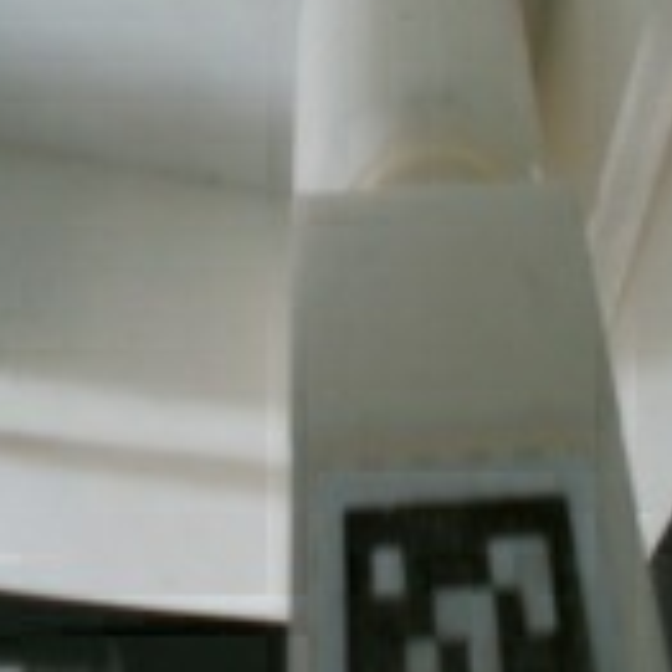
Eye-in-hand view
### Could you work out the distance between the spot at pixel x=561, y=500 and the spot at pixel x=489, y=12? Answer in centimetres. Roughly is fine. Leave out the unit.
4

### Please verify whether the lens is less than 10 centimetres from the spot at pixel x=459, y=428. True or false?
True.

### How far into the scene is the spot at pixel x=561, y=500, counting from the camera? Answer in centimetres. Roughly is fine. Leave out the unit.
6

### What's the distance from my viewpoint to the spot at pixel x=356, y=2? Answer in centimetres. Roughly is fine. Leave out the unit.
10

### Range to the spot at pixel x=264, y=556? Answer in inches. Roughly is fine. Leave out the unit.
5

